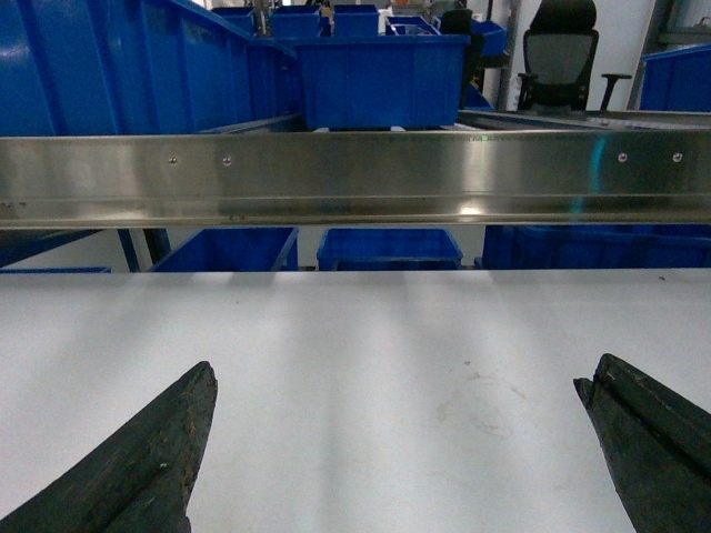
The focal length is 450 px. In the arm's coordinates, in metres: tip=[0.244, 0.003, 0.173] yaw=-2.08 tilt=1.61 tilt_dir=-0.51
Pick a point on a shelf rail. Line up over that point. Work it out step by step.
Shelf rail: at (356, 176)
Spot straight below the gripper: below the picture
Error right in the picture ≈ -0.018 m
Error up in the picture ≈ 0.394 m
Picture right, in the arm's axes = (cos(yaw), sin(yaw)) = (cos(-2.08), sin(-2.08)) = (-0.487, -0.873)
Picture up, in the arm's axes = (-sin(yaw), cos(yaw)) = (0.873, -0.487)
Move = error right * picture right + error up * picture up = -0.018 * (-0.487, -0.873) + 0.394 * (0.873, -0.487) = (0.353, -0.176) m
Goal = tip + move = (0.244, 0.003) + (0.353, -0.176) = (0.597, -0.173) m
Length of the move = sqrt(0.353^2 + (-0.176)^2) = 0.394 m
Already lined up (within 0.02 m)? 0.394 >= 0.02, so no
